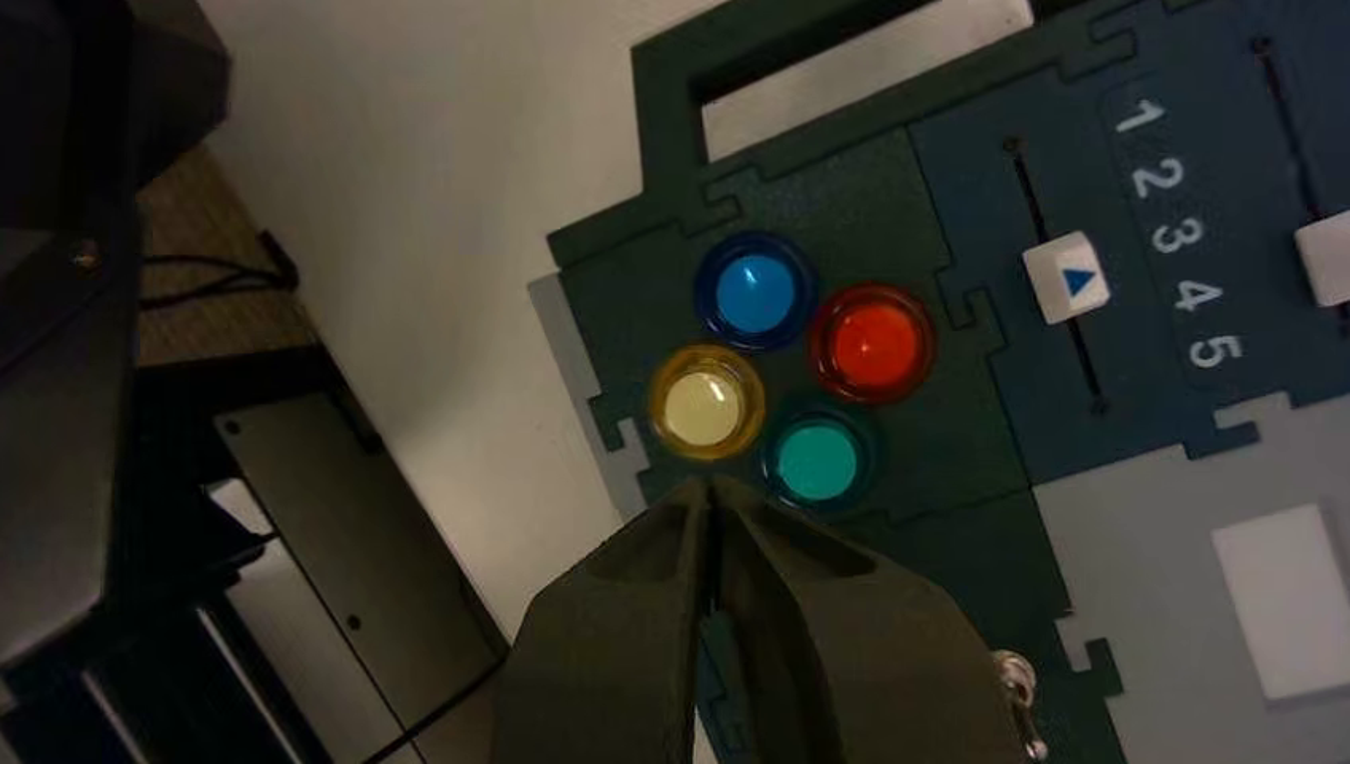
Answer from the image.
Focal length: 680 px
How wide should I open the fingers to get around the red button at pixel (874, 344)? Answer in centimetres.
Around 3.2 centimetres.
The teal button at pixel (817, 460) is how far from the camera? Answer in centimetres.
Around 18.3 centimetres.
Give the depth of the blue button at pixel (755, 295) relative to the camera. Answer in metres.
Around 0.181 metres.
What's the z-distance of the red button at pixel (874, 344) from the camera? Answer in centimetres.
Around 17.6 centimetres.
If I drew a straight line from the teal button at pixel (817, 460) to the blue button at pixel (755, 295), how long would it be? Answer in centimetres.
Around 4.8 centimetres.
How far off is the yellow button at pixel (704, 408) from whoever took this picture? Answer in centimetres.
Around 19.0 centimetres.
